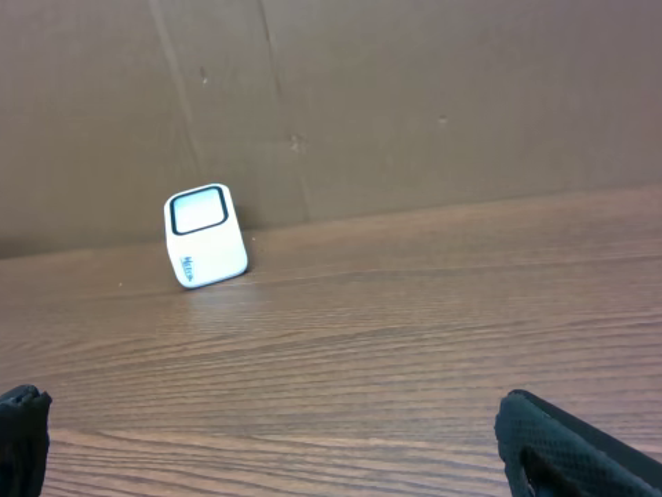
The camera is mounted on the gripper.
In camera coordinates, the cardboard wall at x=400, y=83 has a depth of 55.5 centimetres.
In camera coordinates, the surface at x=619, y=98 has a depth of 53.3 centimetres.
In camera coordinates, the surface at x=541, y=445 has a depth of 8.5 centimetres.
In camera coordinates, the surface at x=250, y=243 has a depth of 63.0 centimetres.
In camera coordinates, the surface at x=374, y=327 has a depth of 41.5 centimetres.
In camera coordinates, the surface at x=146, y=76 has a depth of 59.4 centimetres.
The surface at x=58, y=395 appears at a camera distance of 39.9 centimetres.
